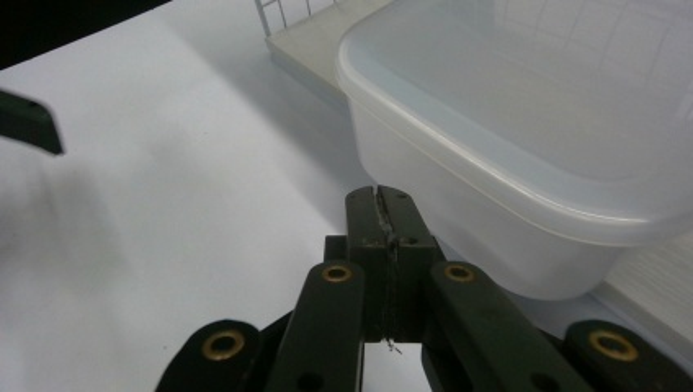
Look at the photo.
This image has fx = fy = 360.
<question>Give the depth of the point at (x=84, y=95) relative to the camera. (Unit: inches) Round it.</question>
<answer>~11 in.</answer>
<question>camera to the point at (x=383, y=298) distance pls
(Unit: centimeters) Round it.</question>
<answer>~8 cm.</answer>
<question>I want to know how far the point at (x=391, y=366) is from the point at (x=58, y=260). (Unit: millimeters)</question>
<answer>~187 mm.</answer>
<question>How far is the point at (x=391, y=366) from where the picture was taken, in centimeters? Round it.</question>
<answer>~14 cm.</answer>
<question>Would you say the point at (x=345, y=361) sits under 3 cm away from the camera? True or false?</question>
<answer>False.</answer>
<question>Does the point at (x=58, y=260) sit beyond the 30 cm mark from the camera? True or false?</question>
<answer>False.</answer>
